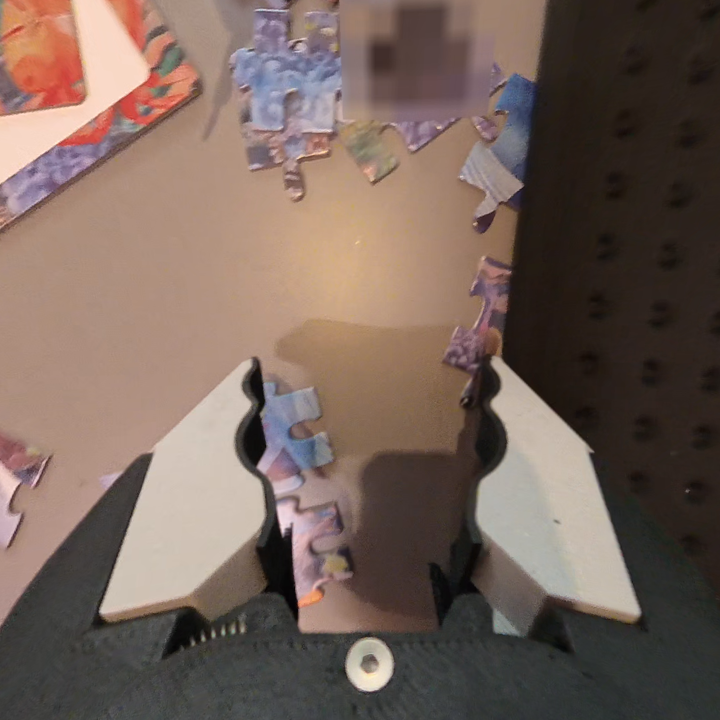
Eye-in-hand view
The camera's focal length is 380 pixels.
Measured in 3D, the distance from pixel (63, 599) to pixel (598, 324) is 6.6 in.
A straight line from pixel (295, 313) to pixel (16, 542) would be 6.4 in long.
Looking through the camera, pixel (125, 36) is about 6.9 in away.
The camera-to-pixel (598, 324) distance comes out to 5.6 in.
